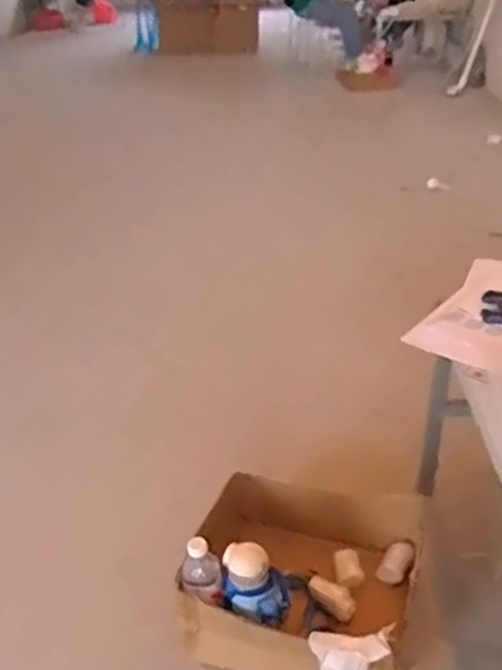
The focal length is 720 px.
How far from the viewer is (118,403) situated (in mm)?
1732

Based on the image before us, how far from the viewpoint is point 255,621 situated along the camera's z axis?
1.12 m

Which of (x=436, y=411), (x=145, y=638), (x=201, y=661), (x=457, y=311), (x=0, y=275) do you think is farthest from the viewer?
(x=0, y=275)

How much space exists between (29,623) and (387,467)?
0.90m

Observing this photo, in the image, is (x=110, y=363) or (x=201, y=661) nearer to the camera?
(x=201, y=661)

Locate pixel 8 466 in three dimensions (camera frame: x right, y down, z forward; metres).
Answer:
(-0.541, 0.293, 1.569)

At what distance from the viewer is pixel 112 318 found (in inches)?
70.54

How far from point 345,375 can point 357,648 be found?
0.83 meters

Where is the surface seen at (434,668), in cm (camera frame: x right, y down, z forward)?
(30.7, 55.8, 116.5)

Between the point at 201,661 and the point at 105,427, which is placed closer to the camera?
the point at 201,661

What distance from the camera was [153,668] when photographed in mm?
1648

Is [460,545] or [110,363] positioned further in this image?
[110,363]

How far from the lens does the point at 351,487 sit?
168.9 cm

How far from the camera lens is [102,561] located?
1642 millimetres

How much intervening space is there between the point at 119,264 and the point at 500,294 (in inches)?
36.38

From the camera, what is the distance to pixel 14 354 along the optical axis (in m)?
1.73

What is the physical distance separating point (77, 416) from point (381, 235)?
3.114ft

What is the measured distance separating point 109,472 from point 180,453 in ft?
0.59

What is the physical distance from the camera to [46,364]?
1.71 m

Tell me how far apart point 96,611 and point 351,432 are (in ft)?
2.44

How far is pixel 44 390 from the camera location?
5.486 feet

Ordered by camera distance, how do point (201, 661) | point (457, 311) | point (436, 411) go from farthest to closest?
point (436, 411), point (457, 311), point (201, 661)

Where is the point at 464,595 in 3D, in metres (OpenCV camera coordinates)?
(0.409, 0.500, 1.349)
